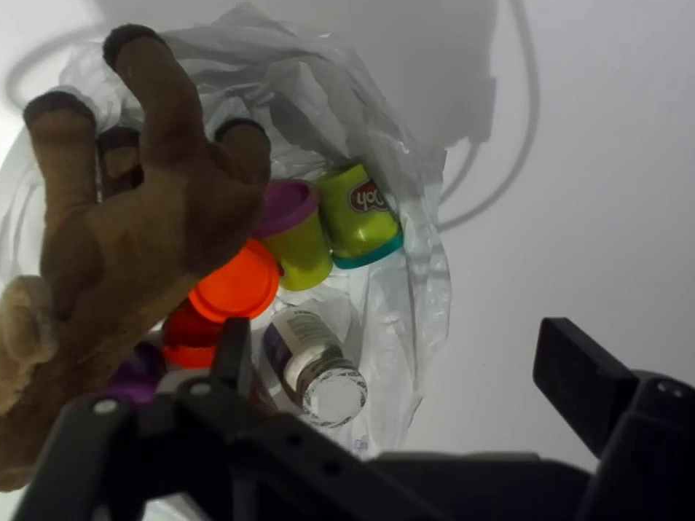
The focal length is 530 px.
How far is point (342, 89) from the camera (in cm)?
27.1
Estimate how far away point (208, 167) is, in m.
0.210
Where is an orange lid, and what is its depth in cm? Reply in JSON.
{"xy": [235, 281], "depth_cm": 29.1}
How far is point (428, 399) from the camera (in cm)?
44.2
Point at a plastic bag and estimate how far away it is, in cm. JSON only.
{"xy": [425, 288], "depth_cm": 32.1}
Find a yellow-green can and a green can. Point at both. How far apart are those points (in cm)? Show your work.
Yellow-green can: pixel (303, 255), depth ~ 31.2 cm
Green can: pixel (358, 215), depth ~ 31.3 cm
Offset across the image ~ 4.0 cm
Depth offset = 31.3 - 31.2 = 0.1 cm
Total distance = sqrt(offset across the image**2 + depth offset**2) = sqrt(4.0**2 + 0.1**2) = 4.0 cm
